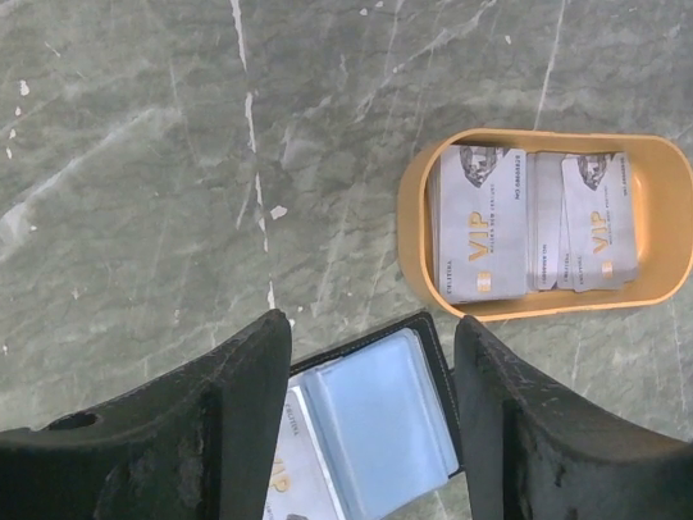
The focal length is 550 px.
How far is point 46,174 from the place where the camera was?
270 millimetres

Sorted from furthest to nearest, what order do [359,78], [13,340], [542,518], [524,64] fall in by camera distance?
1. [524,64]
2. [359,78]
3. [13,340]
4. [542,518]

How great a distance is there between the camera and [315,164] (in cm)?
30.5

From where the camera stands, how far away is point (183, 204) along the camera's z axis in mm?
287

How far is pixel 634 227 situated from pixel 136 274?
0.305 meters

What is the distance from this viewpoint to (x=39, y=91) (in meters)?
0.268

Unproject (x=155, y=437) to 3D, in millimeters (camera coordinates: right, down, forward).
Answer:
(-23, 22, 71)

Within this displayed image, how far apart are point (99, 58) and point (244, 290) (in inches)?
5.19

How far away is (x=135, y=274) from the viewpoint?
0.929 feet

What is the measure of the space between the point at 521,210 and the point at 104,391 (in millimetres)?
240

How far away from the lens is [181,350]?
0.291 m

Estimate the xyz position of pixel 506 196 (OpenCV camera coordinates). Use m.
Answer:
(0.091, -0.036, 0.307)

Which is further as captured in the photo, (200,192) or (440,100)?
(440,100)

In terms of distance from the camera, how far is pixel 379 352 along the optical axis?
1.011 feet

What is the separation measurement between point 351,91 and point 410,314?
131 mm

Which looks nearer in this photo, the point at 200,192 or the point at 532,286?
the point at 200,192

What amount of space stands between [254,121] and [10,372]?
167 mm

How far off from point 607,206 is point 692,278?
10.5 centimetres

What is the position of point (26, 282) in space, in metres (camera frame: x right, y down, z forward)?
(-0.149, 0.010, 0.271)

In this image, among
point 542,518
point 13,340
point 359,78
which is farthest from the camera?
point 359,78

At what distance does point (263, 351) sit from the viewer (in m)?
0.120

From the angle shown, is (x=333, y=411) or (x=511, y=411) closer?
(x=511, y=411)

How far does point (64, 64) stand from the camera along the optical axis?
27.0 cm
